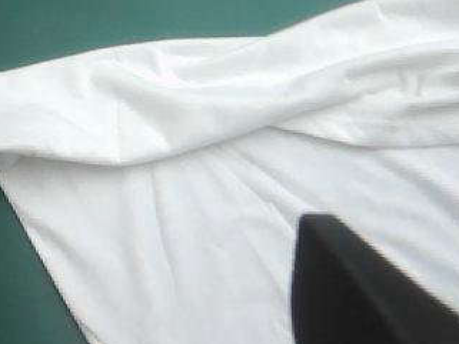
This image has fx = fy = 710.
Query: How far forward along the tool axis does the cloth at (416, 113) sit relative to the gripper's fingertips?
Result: ~0.358m
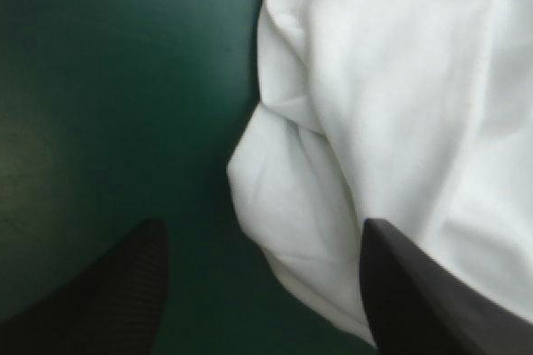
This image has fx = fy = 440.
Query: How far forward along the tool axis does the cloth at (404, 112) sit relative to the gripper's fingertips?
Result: ~0.029m
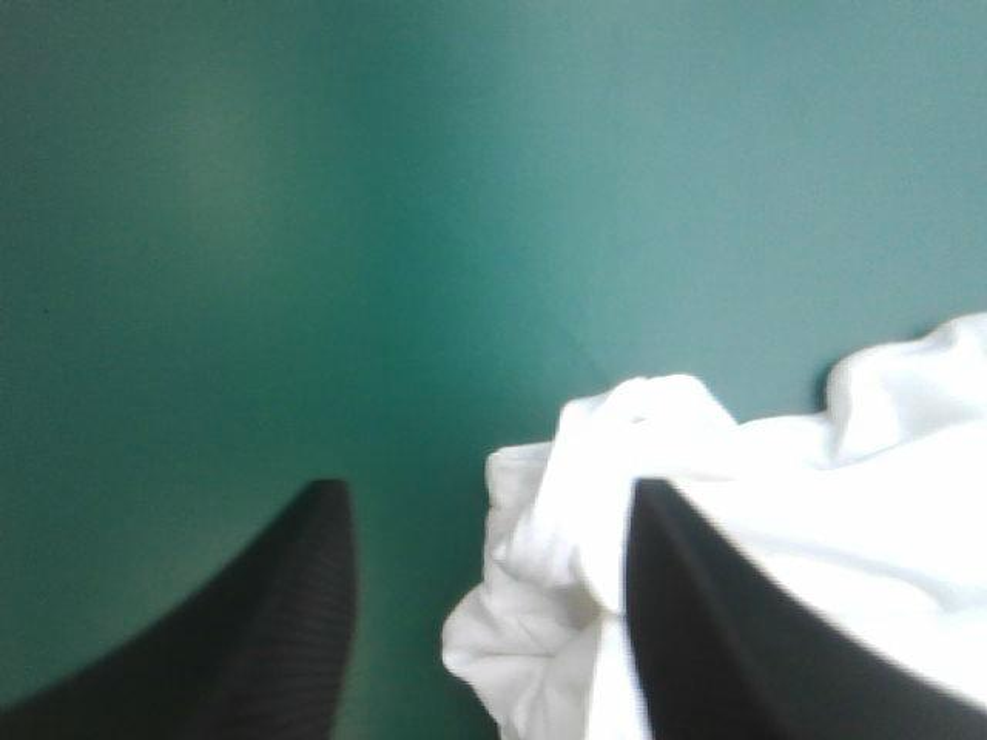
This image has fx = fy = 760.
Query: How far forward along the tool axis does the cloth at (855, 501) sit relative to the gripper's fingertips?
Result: ~0.077m
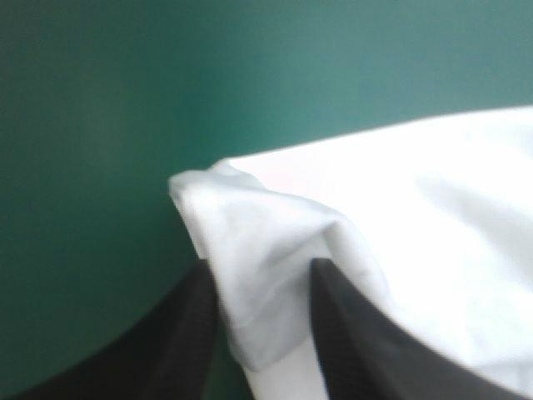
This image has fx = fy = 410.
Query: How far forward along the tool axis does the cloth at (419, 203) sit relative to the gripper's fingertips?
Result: ~0.050m
